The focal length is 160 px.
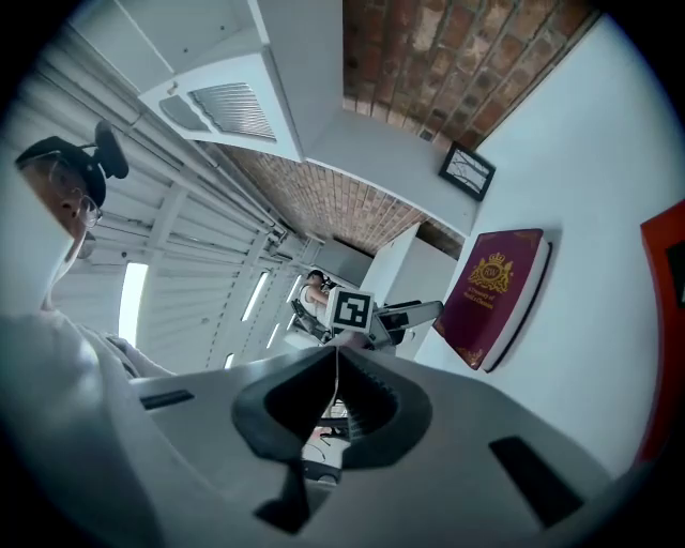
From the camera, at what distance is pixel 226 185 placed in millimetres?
1445

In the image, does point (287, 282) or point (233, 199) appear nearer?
point (233, 199)

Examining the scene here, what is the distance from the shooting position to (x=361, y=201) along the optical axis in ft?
3.803

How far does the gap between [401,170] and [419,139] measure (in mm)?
146

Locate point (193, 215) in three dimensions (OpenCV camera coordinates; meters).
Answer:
(-1.745, -0.650, 1.473)

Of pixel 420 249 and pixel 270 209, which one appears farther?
pixel 270 209

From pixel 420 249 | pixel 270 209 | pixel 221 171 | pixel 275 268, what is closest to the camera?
pixel 420 249

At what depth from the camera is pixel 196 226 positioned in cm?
157.5

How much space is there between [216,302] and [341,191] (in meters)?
2.683

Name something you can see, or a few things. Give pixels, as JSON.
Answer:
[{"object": "maroon book", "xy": [493, 295]}]

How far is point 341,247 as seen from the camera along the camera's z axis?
264.3 cm

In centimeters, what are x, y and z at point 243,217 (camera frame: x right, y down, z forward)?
(-130.7, -71.0, 193.9)

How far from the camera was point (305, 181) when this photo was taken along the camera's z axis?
4.133 ft

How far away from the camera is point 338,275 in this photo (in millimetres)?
2660

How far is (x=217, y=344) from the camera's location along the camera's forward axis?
254.2cm

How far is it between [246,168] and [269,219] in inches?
38.15

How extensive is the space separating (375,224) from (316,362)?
1.417 m

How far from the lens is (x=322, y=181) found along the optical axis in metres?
1.154
